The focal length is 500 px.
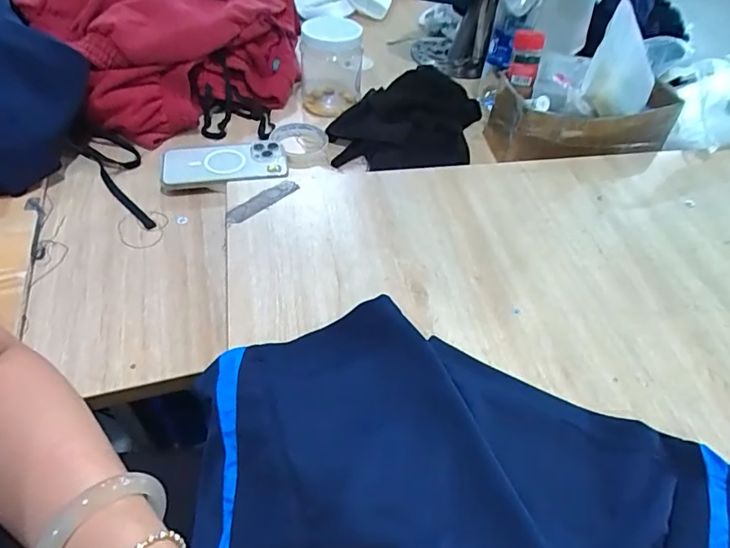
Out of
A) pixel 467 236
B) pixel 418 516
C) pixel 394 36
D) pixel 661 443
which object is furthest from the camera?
pixel 394 36

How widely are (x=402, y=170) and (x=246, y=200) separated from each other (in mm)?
203

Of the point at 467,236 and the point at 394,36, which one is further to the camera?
the point at 394,36

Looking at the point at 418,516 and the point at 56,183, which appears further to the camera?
the point at 56,183

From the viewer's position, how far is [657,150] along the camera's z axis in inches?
28.74

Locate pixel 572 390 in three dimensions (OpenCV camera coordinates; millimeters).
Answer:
(185, 104, 449)

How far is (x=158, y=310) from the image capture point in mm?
535

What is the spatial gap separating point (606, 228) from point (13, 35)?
0.762m

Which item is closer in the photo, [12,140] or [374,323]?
[374,323]

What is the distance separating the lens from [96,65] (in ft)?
2.236

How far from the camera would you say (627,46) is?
63.1 cm

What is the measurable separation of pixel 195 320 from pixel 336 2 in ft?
2.651

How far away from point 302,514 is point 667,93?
0.734 meters

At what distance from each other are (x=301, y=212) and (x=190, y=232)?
0.143m

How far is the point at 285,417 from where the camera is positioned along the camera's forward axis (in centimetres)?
39.7

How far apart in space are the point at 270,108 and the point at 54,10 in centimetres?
31.7

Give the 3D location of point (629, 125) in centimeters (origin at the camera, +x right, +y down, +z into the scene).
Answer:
(36.1, -20.3, 68.6)

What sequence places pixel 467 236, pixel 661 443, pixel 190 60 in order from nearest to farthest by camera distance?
pixel 661 443 < pixel 467 236 < pixel 190 60

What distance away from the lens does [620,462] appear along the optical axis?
1.289 feet

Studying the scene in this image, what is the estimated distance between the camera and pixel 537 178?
0.658 m

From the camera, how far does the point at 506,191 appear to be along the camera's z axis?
25.15 inches

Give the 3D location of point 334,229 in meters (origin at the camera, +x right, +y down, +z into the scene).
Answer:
(-0.034, -0.050, 0.567)

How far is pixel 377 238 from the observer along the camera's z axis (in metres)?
0.563
